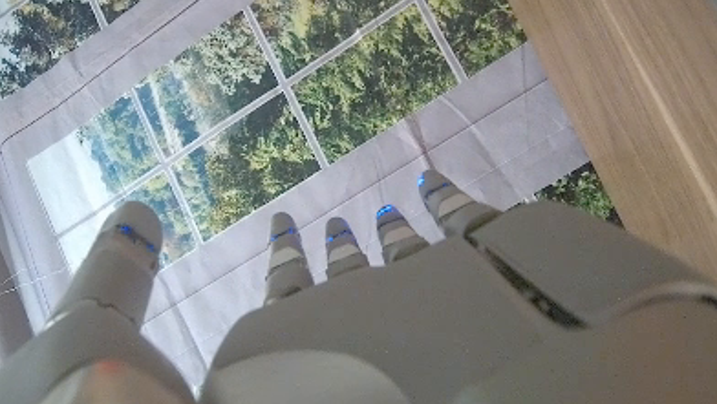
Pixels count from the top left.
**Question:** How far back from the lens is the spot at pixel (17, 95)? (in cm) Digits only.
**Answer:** 59.5

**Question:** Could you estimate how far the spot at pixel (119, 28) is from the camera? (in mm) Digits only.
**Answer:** 571

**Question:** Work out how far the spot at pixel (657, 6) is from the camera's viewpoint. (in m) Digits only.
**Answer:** 0.282

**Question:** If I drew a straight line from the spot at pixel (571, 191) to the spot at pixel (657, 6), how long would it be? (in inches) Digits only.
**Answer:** 9.9

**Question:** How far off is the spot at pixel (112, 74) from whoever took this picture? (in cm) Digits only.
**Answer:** 57.3

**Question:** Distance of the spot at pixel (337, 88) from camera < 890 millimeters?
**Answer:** yes

